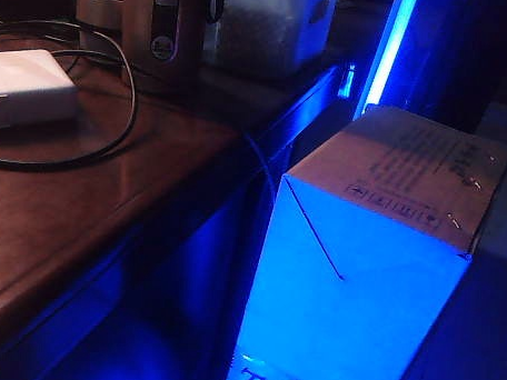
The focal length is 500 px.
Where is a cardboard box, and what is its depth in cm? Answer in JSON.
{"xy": [377, 218], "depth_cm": 29.0}
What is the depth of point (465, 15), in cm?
56.2
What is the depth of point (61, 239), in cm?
28.9
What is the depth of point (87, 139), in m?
0.383
